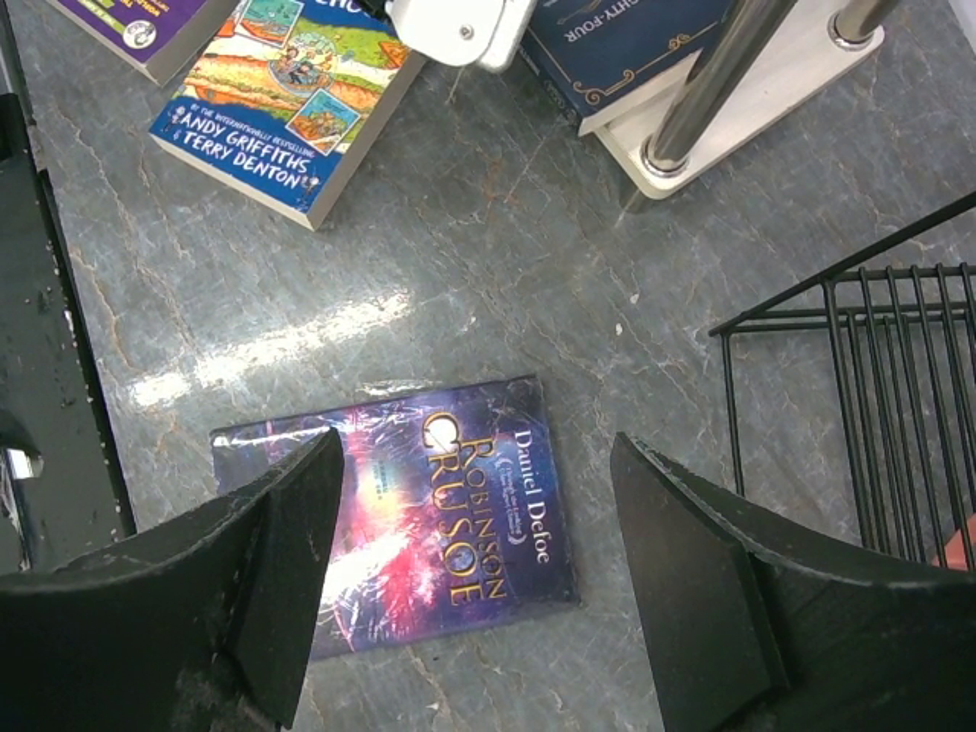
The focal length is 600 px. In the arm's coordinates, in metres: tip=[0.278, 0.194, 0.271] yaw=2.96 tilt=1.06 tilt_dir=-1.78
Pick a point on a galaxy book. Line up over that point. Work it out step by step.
Galaxy book: pixel (444, 505)
Spot straight below the gripper: (461, 470)
Error right in the picture: about -0.011 m
Error up in the picture: about -0.021 m
Picture right, in the arm's axes = (cos(yaw), sin(yaw)) = (cos(2.96), sin(2.96)) = (-0.984, 0.181)
Picture up, in the arm's axes = (-sin(yaw), cos(yaw)) = (-0.181, -0.984)
Move = error right * picture right + error up * picture up = -0.011 * (-0.984, 0.181) + (-0.021) * (-0.181, -0.984) = (0.015, 0.019) m
Target = tip + move = (0.278, 0.194) + (0.015, 0.019) = (0.293, 0.213) m
Length of the move = sqrt(0.015^2 + 0.019^2) = 0.024 m
Lined up before the move (within 0.02 m)? 0.024 >= 0.02, so no
